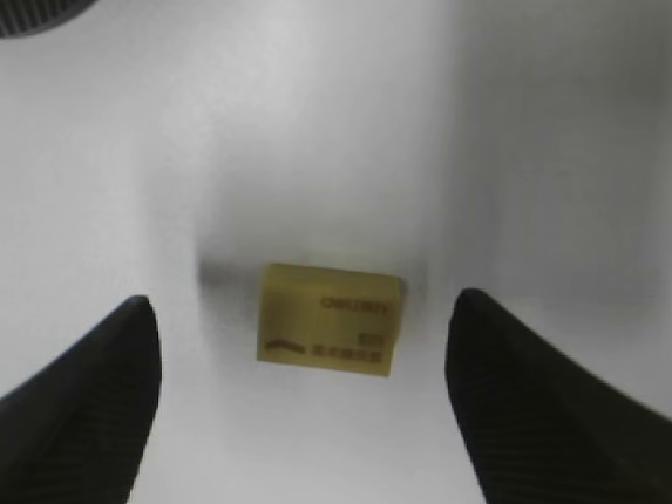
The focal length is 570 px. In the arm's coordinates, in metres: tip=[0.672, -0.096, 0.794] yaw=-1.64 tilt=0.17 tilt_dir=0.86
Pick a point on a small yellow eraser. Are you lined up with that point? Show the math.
Small yellow eraser: pixel (327, 318)
Going straight down, the gripper lands at: (310, 317)
Error right in the image ≈ 0.004 m
Error up in the image ≈ -0.001 m
Image right, in the arm's axes = (cos(yaw), sin(yaw)) = (cos(-1.64), sin(-1.64)) = (-0.069, -0.998)
Image up, in the arm's axes = (-sin(yaw), cos(yaw)) = (0.998, -0.069)
Move = error right × image right + error up × image up = 0.004 × (-0.069, -0.998) + (-0.001) × (0.998, -0.069) = (-0.001, -0.004) m
New position = tip + move = (0.672, -0.096) + (-0.001, -0.004) = (0.671, -0.100) m
Length of the move = √((-0.001)² + (-0.004)²) = 0.004 m
Lined up (within 0.02 m)? 0.004 < 0.02, so yes
